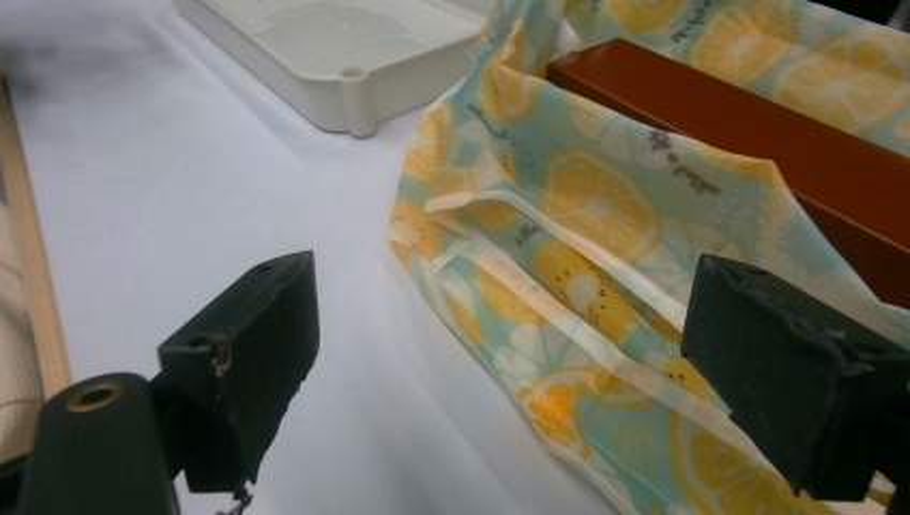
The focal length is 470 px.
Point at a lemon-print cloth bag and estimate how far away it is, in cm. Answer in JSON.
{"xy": [563, 204], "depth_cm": 19.0}
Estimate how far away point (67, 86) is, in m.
0.33
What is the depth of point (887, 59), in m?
0.19
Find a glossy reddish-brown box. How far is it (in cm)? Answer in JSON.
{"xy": [844, 177], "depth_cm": 15.6}
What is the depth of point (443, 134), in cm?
23.5
